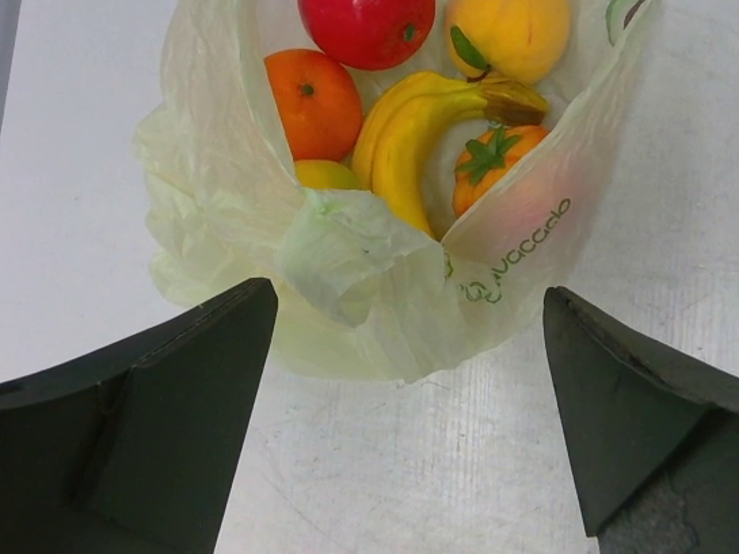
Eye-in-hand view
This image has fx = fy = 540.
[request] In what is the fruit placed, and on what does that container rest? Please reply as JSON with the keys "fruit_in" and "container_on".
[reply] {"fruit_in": "pale green plastic bag", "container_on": "white surface"}
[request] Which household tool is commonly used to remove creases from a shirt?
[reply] A clothes iron
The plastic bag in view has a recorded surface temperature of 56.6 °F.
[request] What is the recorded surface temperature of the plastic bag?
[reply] 56.6 °F
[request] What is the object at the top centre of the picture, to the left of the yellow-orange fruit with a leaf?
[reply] It is a shiny red fruit that resembles an apple.
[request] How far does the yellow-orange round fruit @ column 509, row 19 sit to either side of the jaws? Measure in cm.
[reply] 5.1 cm right.
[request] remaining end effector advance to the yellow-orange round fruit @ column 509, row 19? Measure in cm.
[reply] Roughly 21.2 cm.
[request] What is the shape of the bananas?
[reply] The bananas are long and curved.
